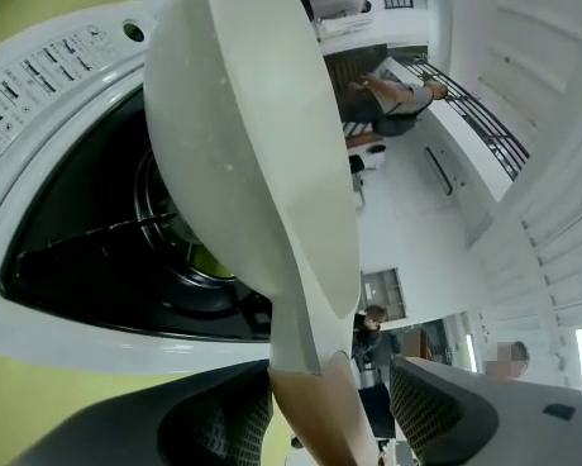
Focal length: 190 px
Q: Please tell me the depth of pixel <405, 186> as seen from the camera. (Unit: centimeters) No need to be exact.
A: 337 centimeters
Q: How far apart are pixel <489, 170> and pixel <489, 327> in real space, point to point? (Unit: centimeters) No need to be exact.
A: 270 centimeters
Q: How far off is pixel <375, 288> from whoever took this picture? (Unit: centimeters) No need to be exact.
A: 281 centimeters
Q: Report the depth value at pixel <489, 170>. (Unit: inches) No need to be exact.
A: 67 inches
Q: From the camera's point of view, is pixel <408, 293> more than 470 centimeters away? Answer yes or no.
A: no
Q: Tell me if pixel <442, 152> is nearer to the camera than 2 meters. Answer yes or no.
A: no
